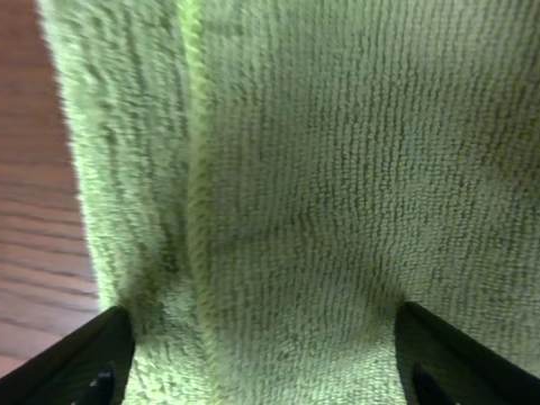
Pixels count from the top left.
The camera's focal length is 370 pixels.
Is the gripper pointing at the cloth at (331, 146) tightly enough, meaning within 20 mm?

no

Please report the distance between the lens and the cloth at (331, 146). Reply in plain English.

100 mm, roughly.

